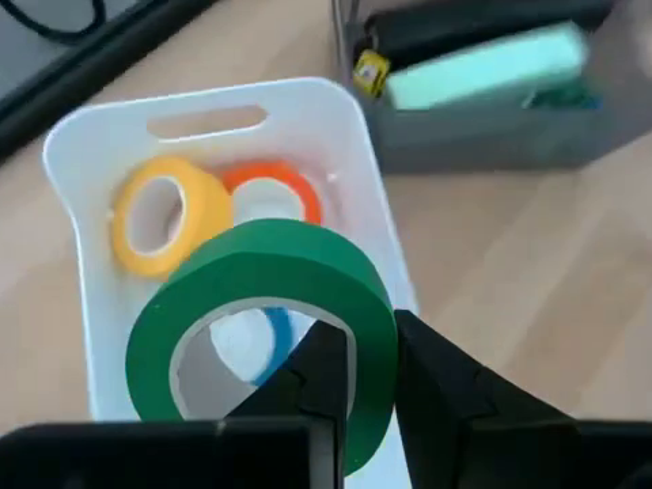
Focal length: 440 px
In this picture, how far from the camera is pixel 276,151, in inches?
About 9.7 in.
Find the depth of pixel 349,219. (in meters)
Estimated at 0.241 m.
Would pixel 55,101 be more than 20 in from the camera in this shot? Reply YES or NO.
NO
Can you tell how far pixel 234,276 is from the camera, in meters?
I'd estimate 0.095 m.
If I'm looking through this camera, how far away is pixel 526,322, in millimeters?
267 mm, roughly.
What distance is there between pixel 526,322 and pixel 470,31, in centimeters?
approx 17.8 cm
